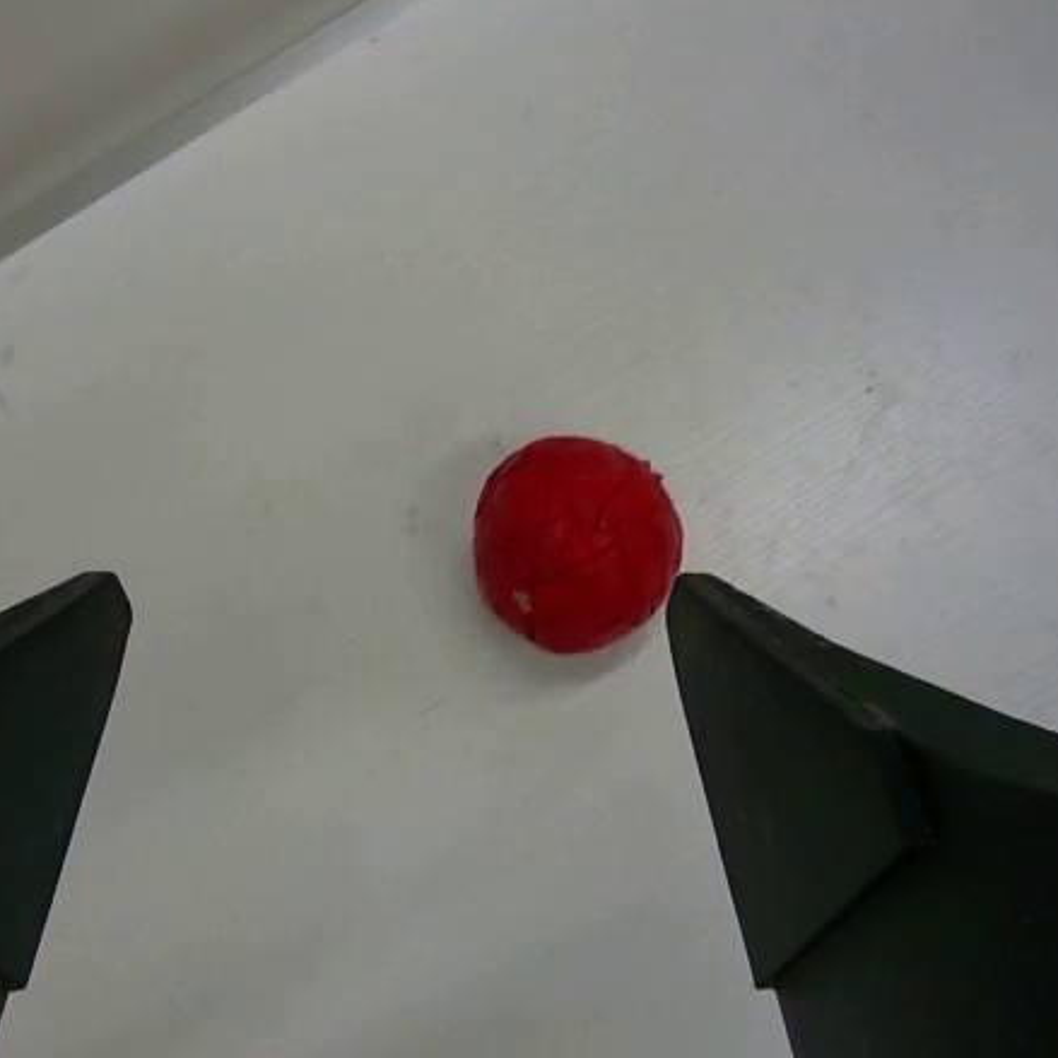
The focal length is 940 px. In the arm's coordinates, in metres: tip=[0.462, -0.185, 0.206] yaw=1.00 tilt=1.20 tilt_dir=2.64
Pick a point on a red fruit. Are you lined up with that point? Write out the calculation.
Red fruit: pixel (579, 538)
Spot straight below the gripper: (511, 709)
Gap right in the image ≈ 0.027 m
Gap up in the image ≈ 0.043 m
Image right, in the arm's axes = (cos(yaw), sin(yaw)) = (cos(1.00), sin(1.00)) = (0.540, 0.841)
Image up, in the arm's axes = (-sin(yaw), cos(yaw)) = (-0.841, 0.540)
Move = gap right × image right + gap up × image up = 0.027 × (0.540, 0.841) + 0.043 × (-0.841, 0.540) = (-0.022, 0.046) m
Goal = tip + move = (0.462, -0.185) + (-0.022, 0.046) = (0.440, -0.139) m
Length of the move = √((-0.022)² + 0.046²) = 0.051 m
Lined up (within 0.02 m)? 0.051 ≥ 0.02, so no
